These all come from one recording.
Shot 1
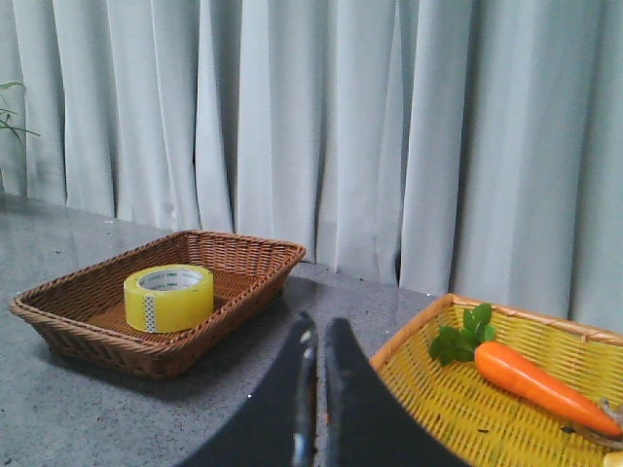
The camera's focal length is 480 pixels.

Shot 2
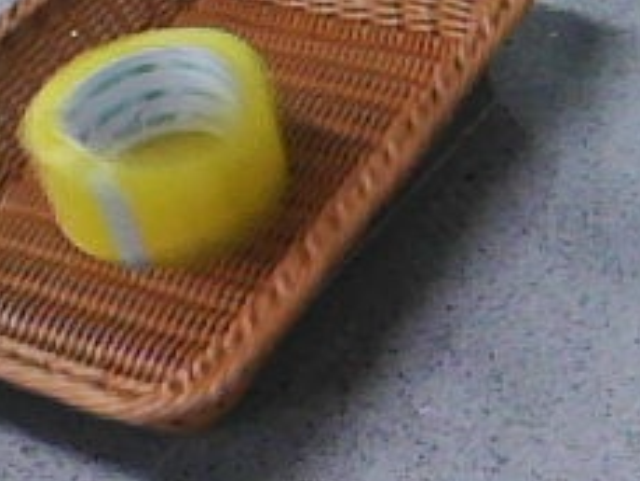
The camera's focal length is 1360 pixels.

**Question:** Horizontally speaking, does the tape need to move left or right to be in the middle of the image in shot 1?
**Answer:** Right

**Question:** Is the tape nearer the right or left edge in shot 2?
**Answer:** Left

